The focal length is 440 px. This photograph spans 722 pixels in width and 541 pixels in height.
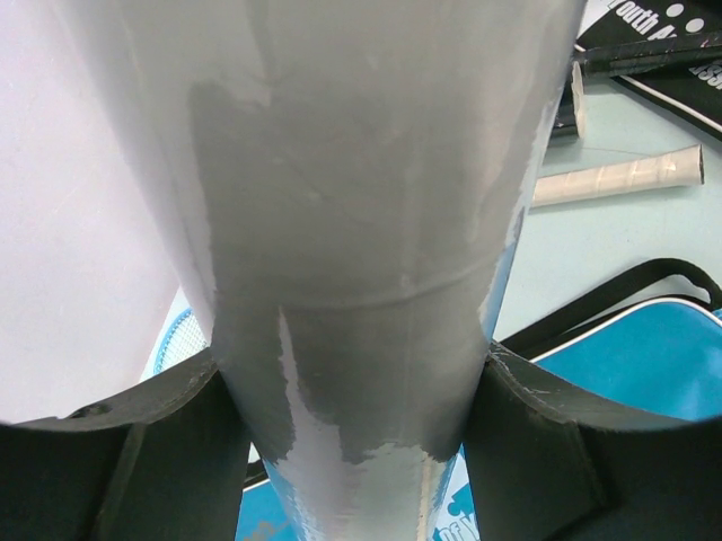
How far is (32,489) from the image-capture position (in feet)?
0.154

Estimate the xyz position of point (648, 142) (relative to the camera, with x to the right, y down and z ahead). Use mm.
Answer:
(243, -113, 375)

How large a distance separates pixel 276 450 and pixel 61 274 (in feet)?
2.012

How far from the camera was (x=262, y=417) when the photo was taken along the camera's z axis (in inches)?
3.87

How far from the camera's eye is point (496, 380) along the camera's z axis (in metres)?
0.095

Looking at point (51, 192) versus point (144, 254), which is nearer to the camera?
point (51, 192)

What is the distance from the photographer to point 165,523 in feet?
0.243

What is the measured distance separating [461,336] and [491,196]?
0.099 feet

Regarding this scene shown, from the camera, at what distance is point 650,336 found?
1.061 ft

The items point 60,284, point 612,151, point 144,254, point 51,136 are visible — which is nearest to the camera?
point 612,151

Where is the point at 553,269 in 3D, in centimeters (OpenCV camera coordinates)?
(16.8, -0.4, 39.1)

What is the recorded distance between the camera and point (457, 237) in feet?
0.212

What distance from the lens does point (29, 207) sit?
0.539m

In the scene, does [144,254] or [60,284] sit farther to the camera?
[144,254]

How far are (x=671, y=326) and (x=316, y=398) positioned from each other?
33.0 centimetres

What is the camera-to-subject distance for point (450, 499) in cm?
37.8

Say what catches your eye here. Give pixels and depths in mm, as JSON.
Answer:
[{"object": "tube", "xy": [362, 225], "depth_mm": 59}]

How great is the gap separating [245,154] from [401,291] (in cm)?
3.0
